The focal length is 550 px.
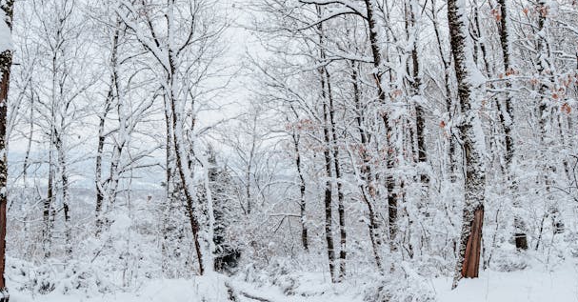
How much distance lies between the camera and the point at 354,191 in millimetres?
19388

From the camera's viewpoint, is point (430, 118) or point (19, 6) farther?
point (430, 118)

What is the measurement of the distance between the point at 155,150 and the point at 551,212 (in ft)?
46.9

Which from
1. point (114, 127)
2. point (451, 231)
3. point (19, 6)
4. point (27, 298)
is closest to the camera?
point (27, 298)

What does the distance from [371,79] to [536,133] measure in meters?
7.16

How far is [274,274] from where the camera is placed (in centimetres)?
2536

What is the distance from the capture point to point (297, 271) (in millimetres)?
25904

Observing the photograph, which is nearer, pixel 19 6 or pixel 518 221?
pixel 518 221

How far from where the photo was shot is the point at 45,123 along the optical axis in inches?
798

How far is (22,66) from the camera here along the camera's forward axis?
17598mm

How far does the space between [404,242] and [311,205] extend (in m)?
24.2

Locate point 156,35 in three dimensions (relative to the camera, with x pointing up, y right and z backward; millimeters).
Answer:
(3031, -3487, -14156)

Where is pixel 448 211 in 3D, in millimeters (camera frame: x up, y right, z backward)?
(-1304, 3488, -12083)

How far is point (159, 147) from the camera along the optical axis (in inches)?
839

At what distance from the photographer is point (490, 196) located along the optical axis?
41.6 ft

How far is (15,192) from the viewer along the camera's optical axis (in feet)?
65.9

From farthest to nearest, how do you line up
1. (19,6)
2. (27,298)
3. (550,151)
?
(19,6), (550,151), (27,298)

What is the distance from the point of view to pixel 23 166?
18.9 metres

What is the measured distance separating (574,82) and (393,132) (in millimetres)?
5637

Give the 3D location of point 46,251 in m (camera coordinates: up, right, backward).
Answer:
(-3.06, -7.45, -16.70)

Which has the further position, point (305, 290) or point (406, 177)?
point (305, 290)

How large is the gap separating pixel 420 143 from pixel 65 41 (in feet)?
43.9

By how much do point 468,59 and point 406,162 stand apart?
20.6 ft
